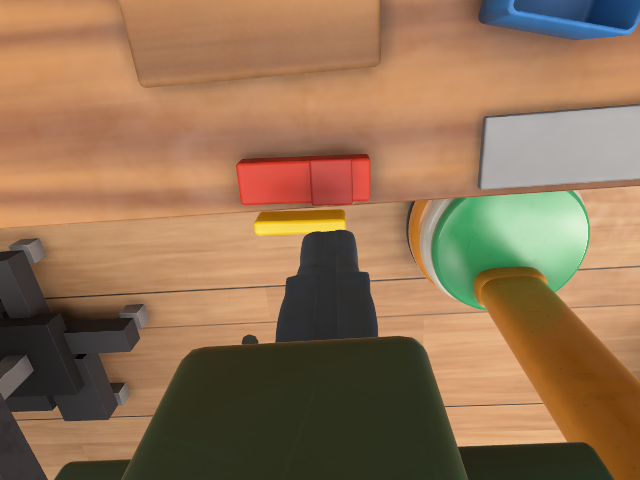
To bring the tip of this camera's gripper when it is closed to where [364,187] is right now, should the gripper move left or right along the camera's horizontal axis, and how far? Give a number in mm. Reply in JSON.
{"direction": "right", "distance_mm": 28}

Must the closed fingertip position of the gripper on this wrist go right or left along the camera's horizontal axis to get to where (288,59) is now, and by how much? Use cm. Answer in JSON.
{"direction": "left", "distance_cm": 2.4}

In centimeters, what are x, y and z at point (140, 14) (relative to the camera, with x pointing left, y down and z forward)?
(11.0, -13.9, 24.2)

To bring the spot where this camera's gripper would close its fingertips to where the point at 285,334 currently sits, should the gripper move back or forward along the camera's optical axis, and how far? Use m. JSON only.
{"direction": "back", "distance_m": 0.066}

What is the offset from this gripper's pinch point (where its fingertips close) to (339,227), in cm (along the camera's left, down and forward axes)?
(-0.8, -1.1, 7.5)

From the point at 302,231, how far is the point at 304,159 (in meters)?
0.06

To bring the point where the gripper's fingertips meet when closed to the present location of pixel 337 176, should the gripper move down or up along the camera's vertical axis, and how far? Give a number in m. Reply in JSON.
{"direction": "up", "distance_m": 0.048}

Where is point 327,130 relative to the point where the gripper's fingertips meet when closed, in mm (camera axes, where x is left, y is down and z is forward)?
(-1, -83, 115)

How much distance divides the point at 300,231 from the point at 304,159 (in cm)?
6.2

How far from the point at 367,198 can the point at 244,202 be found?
0.296 ft

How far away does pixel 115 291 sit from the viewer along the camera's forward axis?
1230mm

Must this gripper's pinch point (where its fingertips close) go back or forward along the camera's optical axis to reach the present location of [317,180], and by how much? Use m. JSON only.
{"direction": "forward", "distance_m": 0.109}

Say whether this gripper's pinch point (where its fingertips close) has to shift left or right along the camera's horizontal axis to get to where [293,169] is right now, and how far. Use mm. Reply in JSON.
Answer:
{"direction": "left", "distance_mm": 23}

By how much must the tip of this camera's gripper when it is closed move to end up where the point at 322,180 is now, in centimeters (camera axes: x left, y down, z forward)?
(0.2, -4.6, 10.9)

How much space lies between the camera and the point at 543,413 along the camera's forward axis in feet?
4.49

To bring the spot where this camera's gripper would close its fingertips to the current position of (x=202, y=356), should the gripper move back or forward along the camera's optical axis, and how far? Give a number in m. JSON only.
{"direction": "back", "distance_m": 0.120}

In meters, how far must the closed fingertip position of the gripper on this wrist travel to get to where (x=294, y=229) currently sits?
0.08

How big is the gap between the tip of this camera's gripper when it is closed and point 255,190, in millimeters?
134

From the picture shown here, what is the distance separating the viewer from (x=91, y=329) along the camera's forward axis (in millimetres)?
1158

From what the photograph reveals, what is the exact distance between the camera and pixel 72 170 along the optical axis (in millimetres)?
303
